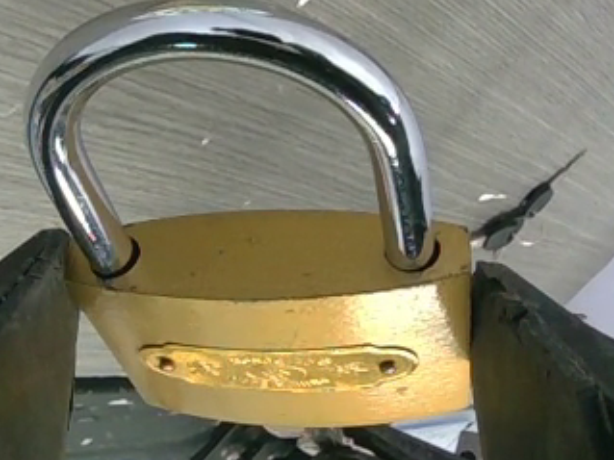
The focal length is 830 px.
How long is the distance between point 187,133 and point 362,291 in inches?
6.81

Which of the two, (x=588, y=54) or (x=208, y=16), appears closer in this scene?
(x=208, y=16)

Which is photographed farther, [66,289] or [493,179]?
[493,179]

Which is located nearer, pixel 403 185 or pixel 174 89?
pixel 403 185

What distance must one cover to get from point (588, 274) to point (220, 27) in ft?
2.145

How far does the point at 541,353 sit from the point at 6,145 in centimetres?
19.5

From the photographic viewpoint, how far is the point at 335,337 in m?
0.139

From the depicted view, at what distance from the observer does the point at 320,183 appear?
0.365 m

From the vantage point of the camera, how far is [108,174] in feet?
0.933

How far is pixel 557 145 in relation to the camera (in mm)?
482

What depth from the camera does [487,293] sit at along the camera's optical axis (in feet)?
0.417

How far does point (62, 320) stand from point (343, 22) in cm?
20.5

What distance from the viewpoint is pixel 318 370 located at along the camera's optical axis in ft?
0.481

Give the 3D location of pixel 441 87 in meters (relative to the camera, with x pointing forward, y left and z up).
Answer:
(0.364, -0.059, 0.063)

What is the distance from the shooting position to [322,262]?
138mm

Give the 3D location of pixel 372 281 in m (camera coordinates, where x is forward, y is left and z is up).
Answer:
(0.134, -0.010, -0.008)

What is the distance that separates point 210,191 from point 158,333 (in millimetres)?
184

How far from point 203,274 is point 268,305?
13 mm

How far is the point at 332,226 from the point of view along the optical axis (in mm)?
143

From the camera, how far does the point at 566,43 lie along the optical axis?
1.314 ft

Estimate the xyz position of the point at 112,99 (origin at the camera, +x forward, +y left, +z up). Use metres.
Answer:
(0.260, 0.061, 0.041)

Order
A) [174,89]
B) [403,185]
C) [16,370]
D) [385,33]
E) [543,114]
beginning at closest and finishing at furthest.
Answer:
1. [16,370]
2. [403,185]
3. [174,89]
4. [385,33]
5. [543,114]

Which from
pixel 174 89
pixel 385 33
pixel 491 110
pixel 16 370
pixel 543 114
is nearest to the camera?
pixel 16 370
